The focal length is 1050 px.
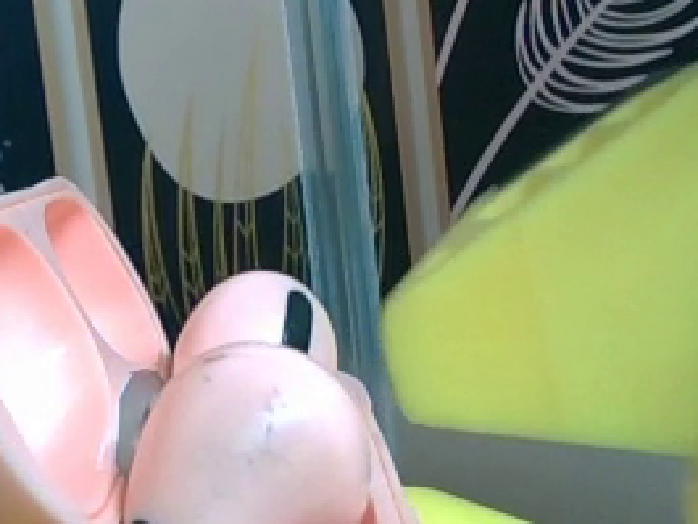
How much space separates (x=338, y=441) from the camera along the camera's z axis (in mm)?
63

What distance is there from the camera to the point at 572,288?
133 millimetres

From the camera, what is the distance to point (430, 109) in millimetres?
843

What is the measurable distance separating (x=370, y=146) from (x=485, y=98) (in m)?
0.118

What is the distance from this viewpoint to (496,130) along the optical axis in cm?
81.3

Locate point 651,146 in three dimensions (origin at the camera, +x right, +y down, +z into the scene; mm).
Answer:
(38, -15, 136)

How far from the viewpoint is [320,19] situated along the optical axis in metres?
0.855

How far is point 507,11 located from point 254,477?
0.757 metres

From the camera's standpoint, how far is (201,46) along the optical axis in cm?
78.3

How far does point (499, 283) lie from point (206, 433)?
0.075 metres

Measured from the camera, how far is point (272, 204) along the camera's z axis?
0.860 m

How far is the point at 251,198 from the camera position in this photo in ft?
2.751

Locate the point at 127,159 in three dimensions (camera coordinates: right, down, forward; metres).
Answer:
(-0.157, -0.073, 0.729)

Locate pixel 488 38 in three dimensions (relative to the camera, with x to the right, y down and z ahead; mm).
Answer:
(106, -172, 797)

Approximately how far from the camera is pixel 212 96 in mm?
794
